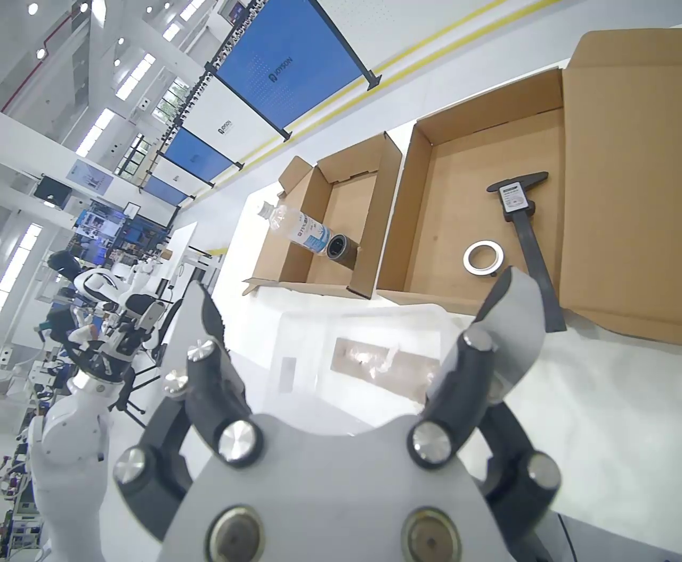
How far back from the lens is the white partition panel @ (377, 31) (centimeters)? Roughly 195.9 centimeters
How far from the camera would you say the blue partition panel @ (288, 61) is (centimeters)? Roughly 238.5 centimeters
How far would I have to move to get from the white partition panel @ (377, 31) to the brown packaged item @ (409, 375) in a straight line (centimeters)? Roughly 263.8 centimeters
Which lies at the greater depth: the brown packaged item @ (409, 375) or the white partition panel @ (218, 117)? The white partition panel
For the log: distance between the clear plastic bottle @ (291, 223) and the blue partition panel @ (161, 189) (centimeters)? Roughly 652.5 centimeters
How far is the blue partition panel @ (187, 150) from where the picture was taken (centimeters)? Roughly 431.0 centimeters
